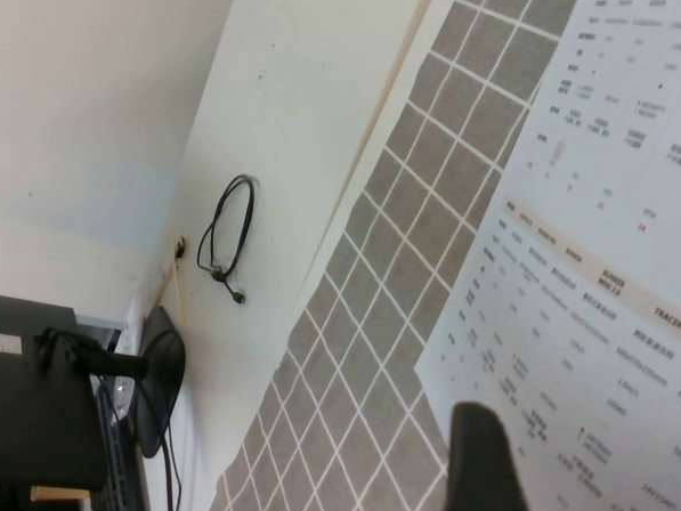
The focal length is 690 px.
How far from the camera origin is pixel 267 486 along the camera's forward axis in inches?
23.19

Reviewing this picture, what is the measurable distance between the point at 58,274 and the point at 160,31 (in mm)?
591

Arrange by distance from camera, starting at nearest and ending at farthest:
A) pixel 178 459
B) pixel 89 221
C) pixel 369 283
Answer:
pixel 369 283 < pixel 178 459 < pixel 89 221

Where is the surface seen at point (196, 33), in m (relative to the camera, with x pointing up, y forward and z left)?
(0.427, 1.347, 0.277)

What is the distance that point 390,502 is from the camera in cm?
43.5

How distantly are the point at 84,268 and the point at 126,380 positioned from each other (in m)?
0.602

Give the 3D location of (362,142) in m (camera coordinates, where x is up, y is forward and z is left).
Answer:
(0.097, 0.595, -0.019)

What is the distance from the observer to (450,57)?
49.9 cm

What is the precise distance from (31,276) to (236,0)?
0.831 metres

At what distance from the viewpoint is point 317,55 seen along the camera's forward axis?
2.374ft

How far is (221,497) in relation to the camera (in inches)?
26.37

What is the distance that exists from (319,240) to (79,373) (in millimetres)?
470

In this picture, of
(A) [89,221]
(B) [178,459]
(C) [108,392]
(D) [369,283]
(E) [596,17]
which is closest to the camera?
(E) [596,17]

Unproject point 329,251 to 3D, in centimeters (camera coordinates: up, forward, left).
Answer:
(0.3, 59.7, 1.0)

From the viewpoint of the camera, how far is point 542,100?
389 millimetres

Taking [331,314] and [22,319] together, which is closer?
[331,314]

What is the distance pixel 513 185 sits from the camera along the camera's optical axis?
0.394m

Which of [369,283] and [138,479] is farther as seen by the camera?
[138,479]

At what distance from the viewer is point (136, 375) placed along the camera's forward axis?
3.171 feet

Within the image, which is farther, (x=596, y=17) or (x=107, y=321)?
(x=107, y=321)

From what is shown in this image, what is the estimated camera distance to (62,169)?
1.425 meters

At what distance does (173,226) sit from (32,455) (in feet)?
1.459

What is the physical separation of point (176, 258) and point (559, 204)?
0.763 meters
